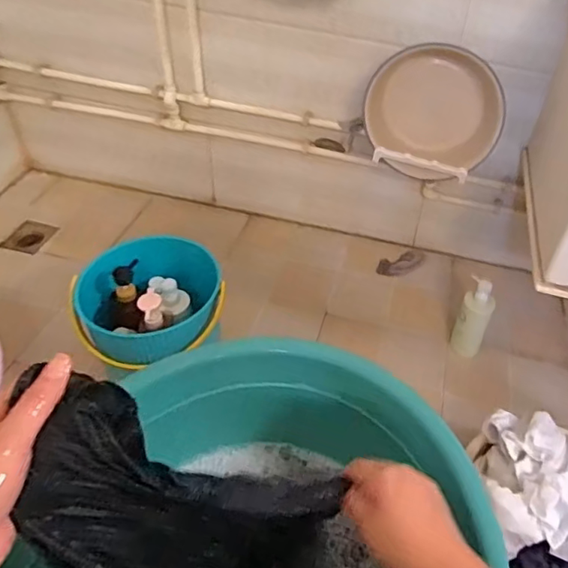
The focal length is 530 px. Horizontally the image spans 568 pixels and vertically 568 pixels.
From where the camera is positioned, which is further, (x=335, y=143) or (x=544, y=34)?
(x=335, y=143)

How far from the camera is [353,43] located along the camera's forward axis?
3.642ft

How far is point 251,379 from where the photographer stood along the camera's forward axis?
62.6 centimetres

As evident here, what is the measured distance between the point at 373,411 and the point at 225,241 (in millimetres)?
939

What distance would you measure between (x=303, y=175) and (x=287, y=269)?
0.26m

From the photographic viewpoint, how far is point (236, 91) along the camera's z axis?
127.3 centimetres

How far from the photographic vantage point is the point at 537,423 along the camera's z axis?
0.90 m

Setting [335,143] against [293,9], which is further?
[335,143]

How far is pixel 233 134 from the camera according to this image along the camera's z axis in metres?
1.37

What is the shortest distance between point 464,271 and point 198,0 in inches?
37.60

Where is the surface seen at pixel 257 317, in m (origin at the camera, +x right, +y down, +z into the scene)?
(-0.056, 0.070, 1.315)

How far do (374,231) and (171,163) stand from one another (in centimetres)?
69.8

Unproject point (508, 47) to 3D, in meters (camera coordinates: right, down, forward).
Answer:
(0.476, -0.503, 1.002)

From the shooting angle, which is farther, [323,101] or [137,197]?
[137,197]

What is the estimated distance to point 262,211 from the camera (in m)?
1.57

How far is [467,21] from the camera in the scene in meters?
1.00

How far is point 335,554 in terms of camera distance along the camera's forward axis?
2.012ft

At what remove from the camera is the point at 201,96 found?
130.3 cm

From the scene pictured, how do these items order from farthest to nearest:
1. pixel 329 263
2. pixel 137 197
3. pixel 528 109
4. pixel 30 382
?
pixel 137 197, pixel 329 263, pixel 528 109, pixel 30 382

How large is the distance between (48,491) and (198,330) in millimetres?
658

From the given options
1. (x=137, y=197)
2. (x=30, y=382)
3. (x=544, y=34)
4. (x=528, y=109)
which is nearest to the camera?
(x=30, y=382)

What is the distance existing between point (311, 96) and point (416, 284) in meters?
0.56

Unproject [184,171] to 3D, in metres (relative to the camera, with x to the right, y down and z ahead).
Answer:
(-0.316, -0.373, 1.727)
